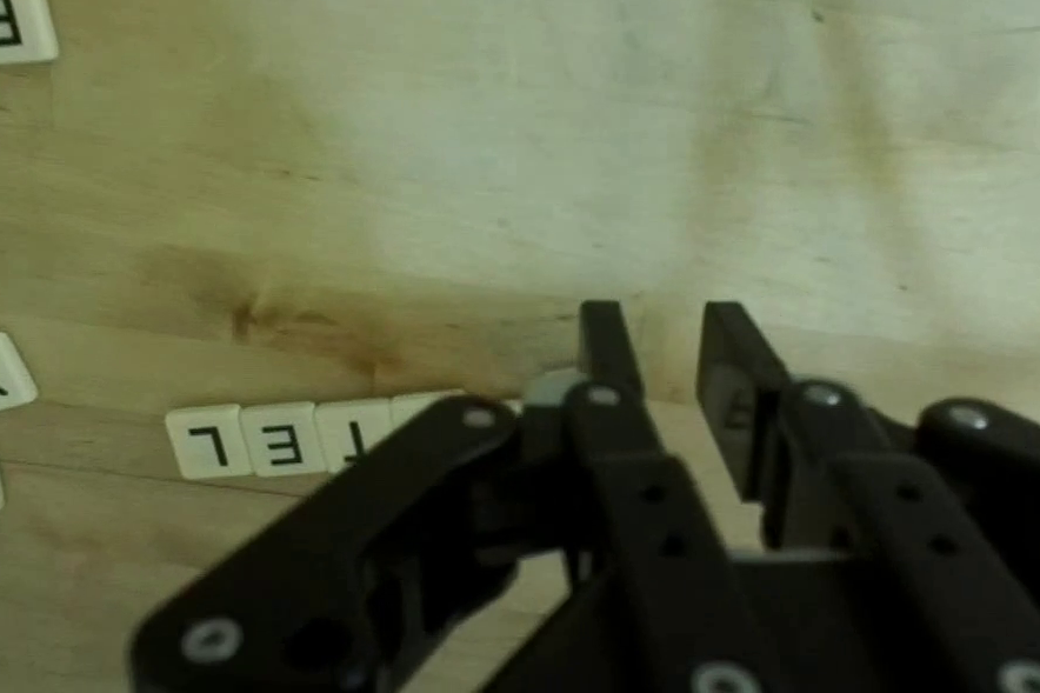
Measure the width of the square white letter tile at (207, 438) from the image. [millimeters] 19 mm
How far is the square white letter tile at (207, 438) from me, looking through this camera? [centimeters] 21.5 cm
